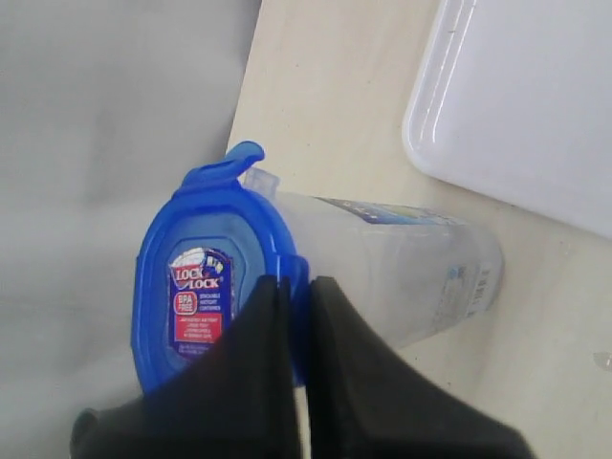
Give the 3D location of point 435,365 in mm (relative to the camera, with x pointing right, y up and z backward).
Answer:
(81, -97, -293)

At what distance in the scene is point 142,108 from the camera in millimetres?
412

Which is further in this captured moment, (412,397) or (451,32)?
(451,32)

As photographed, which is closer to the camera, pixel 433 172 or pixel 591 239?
pixel 591 239

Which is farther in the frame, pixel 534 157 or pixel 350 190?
pixel 350 190

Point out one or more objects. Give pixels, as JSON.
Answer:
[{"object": "clear container", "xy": [403, 263]}, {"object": "blue lid", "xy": [219, 225]}]

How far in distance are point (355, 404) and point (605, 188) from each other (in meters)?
0.22

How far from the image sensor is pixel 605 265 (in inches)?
8.97

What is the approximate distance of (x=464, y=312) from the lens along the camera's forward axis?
24.3cm

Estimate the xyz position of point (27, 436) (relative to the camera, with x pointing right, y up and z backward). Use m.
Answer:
(-0.264, -0.217, -0.452)

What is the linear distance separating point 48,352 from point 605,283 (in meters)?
0.45

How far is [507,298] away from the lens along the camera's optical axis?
262 millimetres

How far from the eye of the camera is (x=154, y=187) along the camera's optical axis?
1.469ft

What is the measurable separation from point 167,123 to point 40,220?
0.437 ft

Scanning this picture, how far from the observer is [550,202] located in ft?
0.80

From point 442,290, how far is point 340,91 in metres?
0.19

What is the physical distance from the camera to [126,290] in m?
0.47

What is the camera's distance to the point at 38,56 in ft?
1.15
